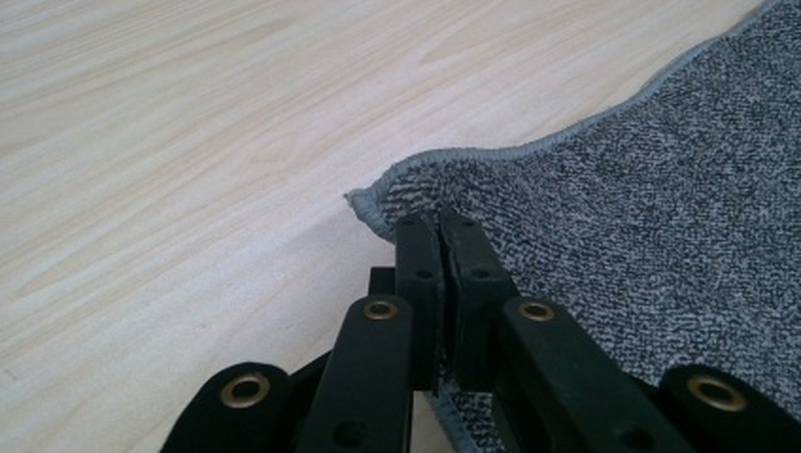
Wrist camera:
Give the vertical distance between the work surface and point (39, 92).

It's 0.0 inches up.

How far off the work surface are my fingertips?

I'd estimate 1.3 inches.

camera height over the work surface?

It's 5.6 inches up.

